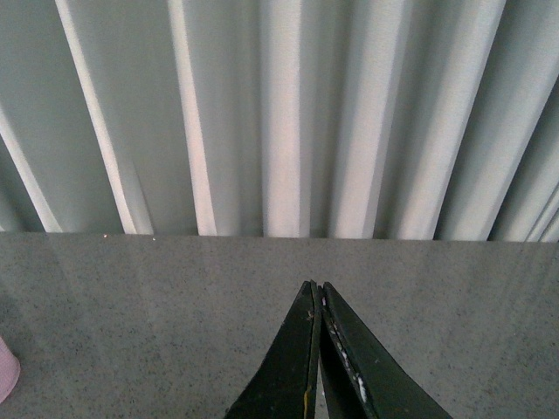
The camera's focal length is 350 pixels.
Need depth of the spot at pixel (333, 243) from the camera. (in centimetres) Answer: Around 56.2 cm.
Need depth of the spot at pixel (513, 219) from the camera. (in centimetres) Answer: Around 55.4 cm.
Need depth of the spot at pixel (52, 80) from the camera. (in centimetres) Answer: Around 46.7 cm.
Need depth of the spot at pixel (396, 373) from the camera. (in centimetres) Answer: Around 6.6 cm.
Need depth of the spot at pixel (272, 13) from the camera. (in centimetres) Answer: Around 40.0 cm.
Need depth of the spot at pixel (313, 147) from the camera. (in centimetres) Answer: Around 51.2 cm.
